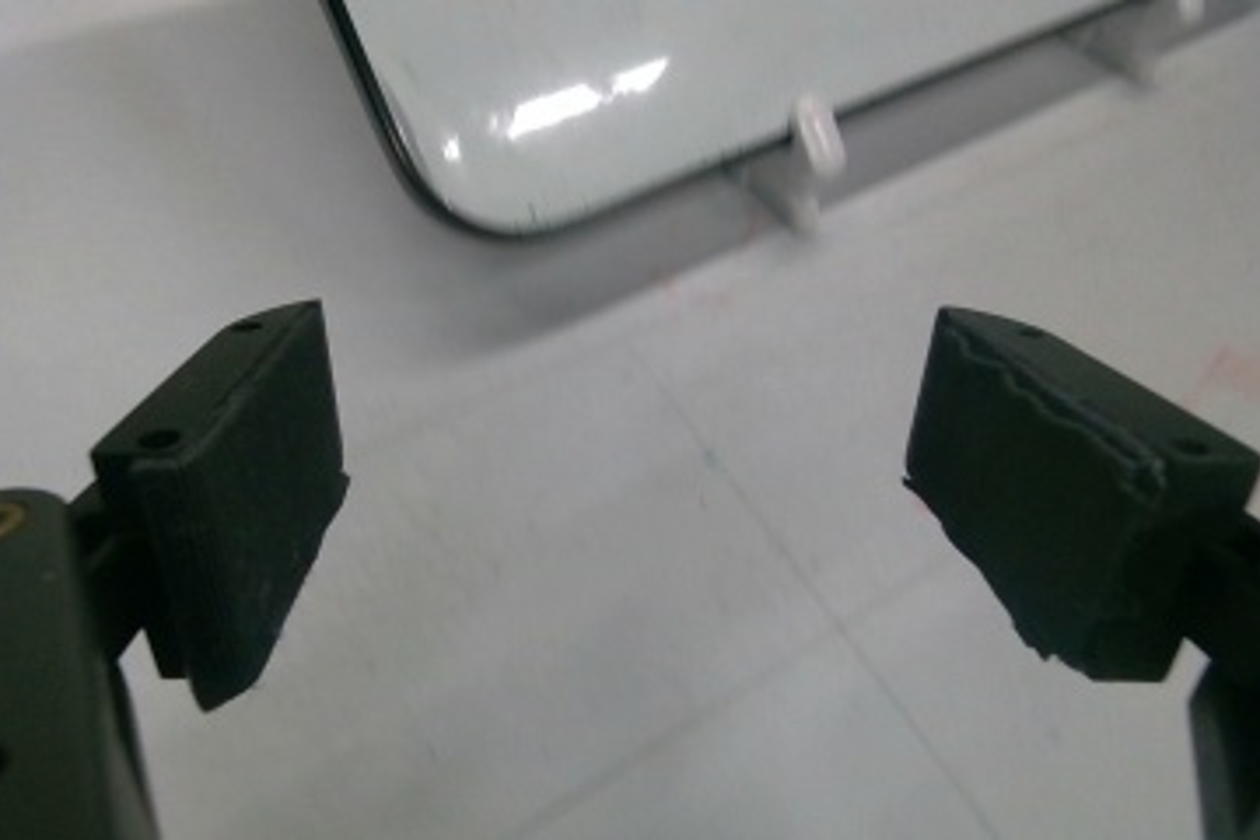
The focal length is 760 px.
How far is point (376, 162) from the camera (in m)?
0.246
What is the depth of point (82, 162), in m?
0.240
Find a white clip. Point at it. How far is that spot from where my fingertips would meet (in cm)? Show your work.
Where the fingertips would meet: at (614, 387), depth ≈ 10.8 cm
White clip: at (789, 176), depth ≈ 22.5 cm
Forward = object depth − fingertip depth = 22.5 − 10.8 = 11.7 cm
Right of the fingertips ≈ 5.7 cm
Down from the fingertips ≈ -6.8 cm
Total distance = √(forward² + right² + down²) = √(11.7² + 5.7² + (-6.8)²) = 14.7 cm
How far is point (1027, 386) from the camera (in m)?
0.083
